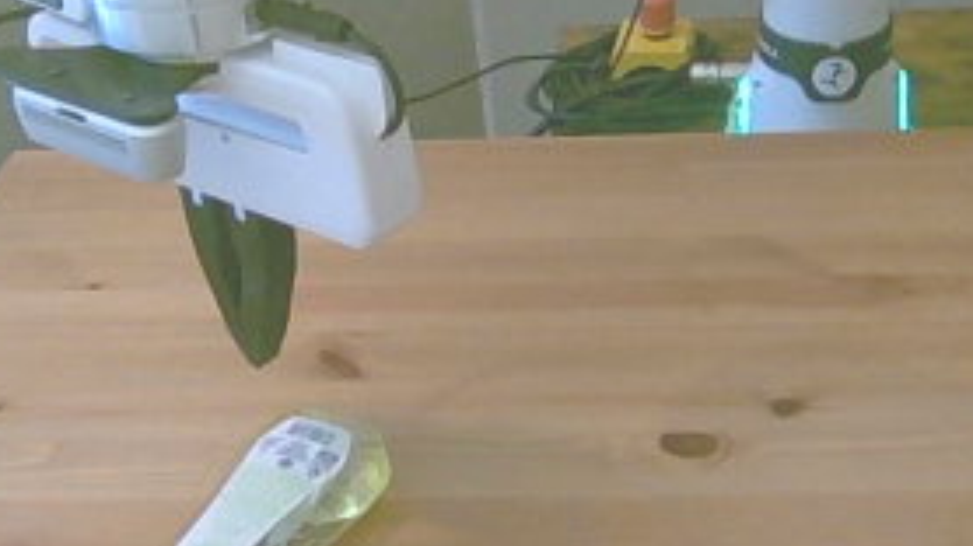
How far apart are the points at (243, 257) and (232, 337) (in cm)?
5.6
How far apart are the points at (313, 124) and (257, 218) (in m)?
0.09
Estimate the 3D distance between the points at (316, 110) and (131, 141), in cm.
13.1
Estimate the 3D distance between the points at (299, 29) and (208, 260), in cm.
15.2
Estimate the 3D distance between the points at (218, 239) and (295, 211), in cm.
7.4
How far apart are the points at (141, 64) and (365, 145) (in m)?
0.10
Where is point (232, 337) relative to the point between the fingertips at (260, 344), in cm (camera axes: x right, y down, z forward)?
-1.1, -0.4, -1.0
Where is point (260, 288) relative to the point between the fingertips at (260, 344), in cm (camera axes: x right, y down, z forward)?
0.9, -2.8, -3.4
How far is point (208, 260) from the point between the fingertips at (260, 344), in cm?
5.3
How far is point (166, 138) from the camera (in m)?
0.60
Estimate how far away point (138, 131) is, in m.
0.61
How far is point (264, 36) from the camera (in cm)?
55.4
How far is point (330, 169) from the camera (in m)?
0.55
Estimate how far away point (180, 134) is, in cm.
59.4
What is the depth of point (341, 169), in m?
0.54
